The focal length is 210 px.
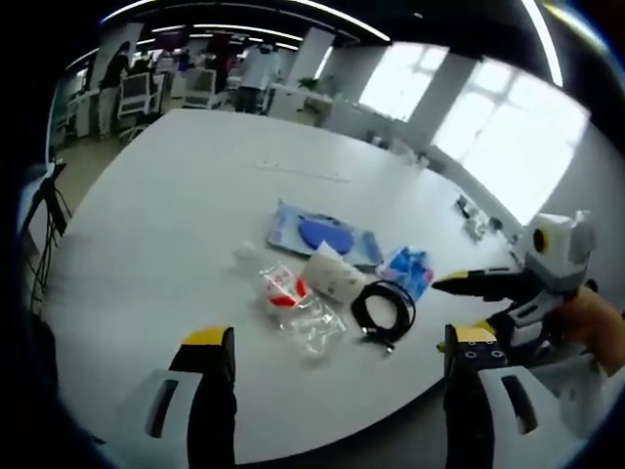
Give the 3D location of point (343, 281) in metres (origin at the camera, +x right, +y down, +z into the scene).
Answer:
(0.013, 0.054, 0.272)

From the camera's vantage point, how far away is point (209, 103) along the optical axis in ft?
5.61

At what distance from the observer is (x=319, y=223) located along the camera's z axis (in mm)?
412

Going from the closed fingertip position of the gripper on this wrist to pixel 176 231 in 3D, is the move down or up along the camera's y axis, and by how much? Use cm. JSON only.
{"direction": "up", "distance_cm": 6.7}

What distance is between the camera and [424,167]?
137.6cm

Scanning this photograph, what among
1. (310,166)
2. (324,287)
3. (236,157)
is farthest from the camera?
(310,166)

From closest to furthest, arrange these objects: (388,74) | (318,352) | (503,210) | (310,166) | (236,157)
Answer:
(318,352)
(236,157)
(310,166)
(503,210)
(388,74)

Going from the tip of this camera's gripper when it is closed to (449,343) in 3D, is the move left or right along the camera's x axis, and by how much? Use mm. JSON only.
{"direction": "right", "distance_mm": 64}

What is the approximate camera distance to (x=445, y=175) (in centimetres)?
238.6

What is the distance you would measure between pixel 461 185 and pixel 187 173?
2.74 metres

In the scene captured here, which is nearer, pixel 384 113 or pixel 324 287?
pixel 324 287

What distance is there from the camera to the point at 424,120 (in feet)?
8.49

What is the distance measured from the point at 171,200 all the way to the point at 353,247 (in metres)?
0.37

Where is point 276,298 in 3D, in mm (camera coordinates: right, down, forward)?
(-63, 64, 219)

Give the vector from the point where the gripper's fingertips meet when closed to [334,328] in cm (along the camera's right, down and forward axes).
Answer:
(0.4, 5.2, 10.5)

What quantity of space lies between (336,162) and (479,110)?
8.565ft

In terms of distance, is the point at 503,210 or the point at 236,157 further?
the point at 503,210

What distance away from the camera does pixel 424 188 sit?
3.310 feet

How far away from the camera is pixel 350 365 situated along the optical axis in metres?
0.24

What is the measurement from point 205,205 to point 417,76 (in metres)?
3.95

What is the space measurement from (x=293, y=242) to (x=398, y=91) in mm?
4005

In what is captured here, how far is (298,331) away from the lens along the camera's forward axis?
24.9 centimetres

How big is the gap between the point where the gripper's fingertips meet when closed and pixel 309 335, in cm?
14.9

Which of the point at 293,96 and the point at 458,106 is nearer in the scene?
the point at 458,106

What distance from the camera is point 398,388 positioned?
0.762 feet

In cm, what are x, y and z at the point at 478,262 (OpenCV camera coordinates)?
(55.7, 8.1, 65.7)

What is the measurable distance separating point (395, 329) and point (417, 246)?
0.29 meters
